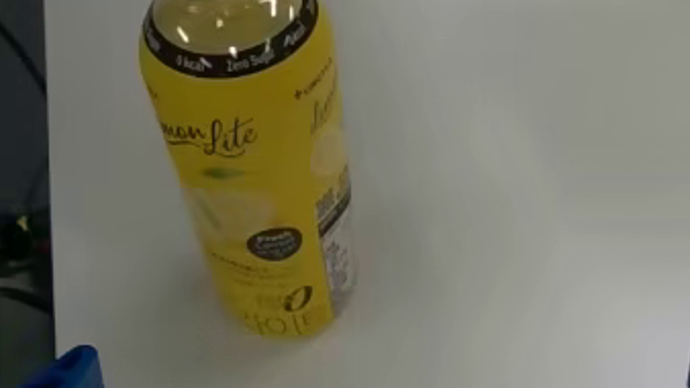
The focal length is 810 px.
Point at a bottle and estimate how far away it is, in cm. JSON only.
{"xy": [239, 74], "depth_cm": 23.6}
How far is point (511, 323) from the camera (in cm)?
35.8
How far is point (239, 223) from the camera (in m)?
0.285
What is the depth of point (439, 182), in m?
0.411
